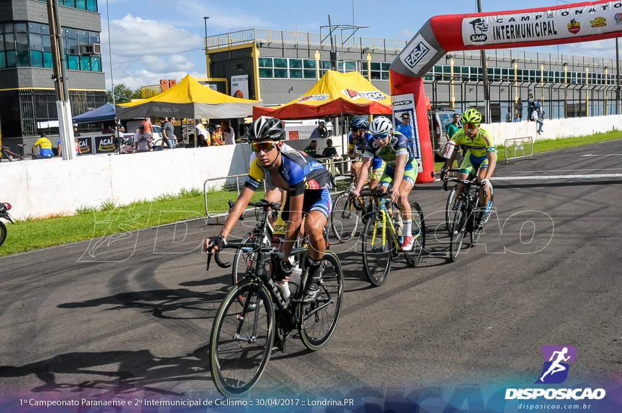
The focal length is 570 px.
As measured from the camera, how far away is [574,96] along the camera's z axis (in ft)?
133

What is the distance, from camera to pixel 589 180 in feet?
52.3

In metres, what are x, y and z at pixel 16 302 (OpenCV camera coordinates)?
(-3.62, 1.17, 7.00)

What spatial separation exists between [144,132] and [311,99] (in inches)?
232

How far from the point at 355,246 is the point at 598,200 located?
20.9 feet

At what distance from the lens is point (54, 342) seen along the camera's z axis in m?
5.53

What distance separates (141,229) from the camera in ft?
39.8

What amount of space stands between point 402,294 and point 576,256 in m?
2.96

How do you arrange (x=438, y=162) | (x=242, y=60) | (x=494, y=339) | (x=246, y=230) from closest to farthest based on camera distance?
(x=494, y=339)
(x=246, y=230)
(x=438, y=162)
(x=242, y=60)

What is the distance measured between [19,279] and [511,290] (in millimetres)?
6685

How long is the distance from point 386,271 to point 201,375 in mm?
3162

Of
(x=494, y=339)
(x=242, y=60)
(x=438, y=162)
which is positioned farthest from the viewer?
(x=242, y=60)

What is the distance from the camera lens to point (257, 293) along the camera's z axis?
14.0ft

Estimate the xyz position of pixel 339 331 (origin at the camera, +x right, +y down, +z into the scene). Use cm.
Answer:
(28, 121, 555)

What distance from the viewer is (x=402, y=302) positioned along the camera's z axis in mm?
6355

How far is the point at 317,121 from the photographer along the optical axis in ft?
134

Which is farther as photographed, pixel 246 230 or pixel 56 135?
pixel 56 135

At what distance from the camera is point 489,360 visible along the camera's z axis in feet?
15.5

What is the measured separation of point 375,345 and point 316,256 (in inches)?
39.6

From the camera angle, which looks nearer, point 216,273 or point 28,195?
point 216,273

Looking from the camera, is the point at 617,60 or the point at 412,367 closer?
the point at 412,367

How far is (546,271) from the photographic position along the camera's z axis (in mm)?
7336

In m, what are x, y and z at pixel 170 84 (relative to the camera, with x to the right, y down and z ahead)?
(-13.11, -11.41, 53.16)
